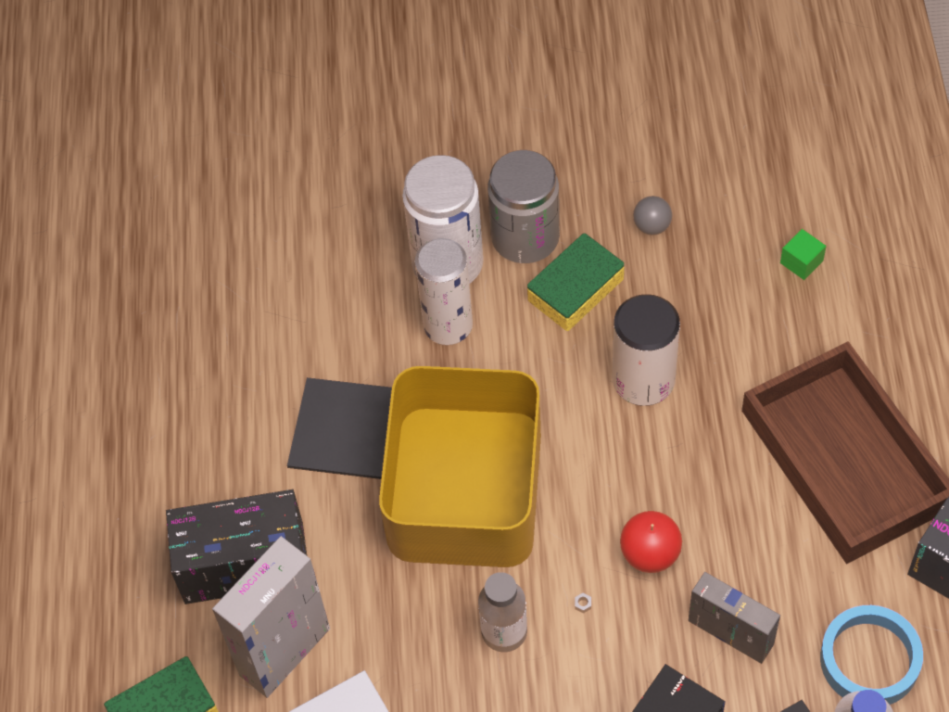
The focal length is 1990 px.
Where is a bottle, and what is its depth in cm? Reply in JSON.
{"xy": [502, 613], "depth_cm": 187.3}
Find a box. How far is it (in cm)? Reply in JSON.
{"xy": [733, 617], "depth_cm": 187.8}
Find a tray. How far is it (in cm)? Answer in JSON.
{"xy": [847, 451], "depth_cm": 203.4}
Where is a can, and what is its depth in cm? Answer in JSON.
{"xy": [444, 291], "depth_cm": 202.5}
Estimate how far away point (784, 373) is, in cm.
204.1
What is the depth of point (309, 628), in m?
1.916
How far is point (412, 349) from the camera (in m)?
2.122
